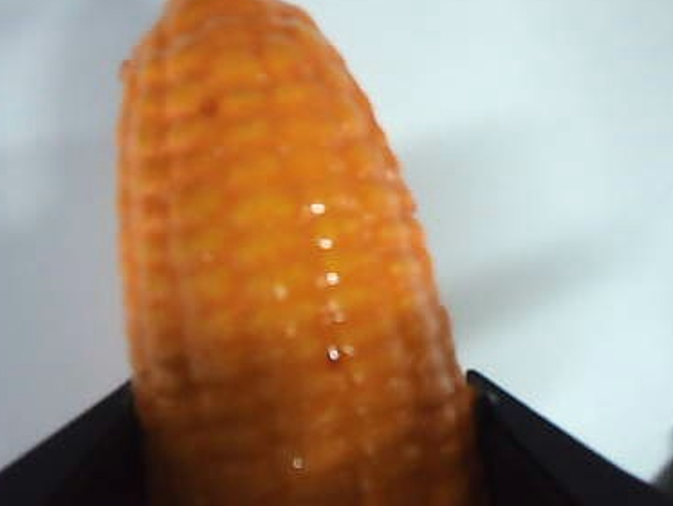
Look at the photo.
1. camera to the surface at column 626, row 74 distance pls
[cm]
Around 19.0 cm.
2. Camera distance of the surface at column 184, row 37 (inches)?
It's about 4.4 in away.
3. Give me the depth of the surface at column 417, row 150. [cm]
About 17.9 cm from the camera.
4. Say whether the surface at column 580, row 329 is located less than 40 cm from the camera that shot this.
Yes.
